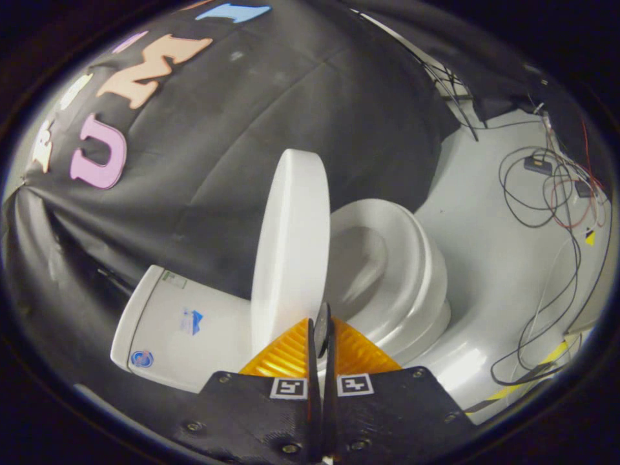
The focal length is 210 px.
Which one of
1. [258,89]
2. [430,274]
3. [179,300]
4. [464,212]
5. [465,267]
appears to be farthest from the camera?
[464,212]

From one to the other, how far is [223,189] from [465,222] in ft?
2.708

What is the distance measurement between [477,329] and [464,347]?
6.3 cm

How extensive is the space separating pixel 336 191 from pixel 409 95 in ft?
1.686

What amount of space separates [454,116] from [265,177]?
0.982 meters

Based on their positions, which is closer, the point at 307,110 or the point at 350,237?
the point at 350,237

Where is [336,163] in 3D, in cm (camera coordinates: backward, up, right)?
(-63.9, 25.5, 8.4)

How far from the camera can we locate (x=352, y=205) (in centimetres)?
42.4

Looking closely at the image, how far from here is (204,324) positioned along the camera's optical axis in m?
0.396

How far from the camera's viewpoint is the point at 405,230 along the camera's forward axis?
289 mm

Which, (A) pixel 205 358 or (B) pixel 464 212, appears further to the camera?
(B) pixel 464 212

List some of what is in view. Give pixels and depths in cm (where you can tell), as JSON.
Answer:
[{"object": "lid", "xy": [290, 248]}, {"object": "floor", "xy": [492, 258], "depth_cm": 44.5}, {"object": "tank", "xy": [181, 330], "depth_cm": 34.5}, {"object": "seat", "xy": [408, 258], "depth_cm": 26.9}]

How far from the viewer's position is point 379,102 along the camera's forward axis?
53.4cm

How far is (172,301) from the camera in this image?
392 mm

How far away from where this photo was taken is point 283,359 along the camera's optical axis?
0.088 metres

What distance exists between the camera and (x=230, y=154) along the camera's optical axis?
1.865 feet

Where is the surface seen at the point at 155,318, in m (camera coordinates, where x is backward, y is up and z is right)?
(-0.323, -0.201, -0.328)

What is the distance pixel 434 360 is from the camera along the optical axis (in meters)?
0.386
